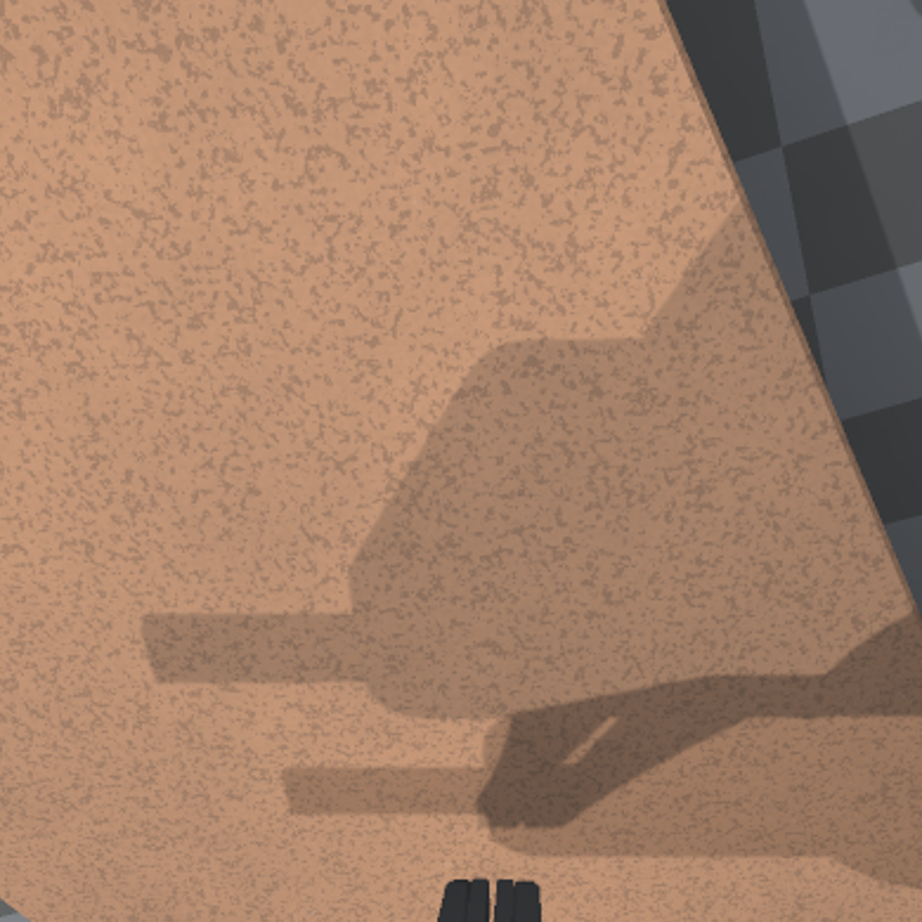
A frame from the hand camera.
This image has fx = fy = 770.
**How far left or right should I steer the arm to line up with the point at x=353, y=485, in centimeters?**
1.6 left

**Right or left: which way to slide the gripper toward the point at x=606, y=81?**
right

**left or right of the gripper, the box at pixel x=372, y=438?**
left

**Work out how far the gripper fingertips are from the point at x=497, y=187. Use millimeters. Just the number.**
96

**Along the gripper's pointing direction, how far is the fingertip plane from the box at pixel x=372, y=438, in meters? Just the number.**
0.008

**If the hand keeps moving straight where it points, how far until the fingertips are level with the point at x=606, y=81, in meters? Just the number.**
0.007

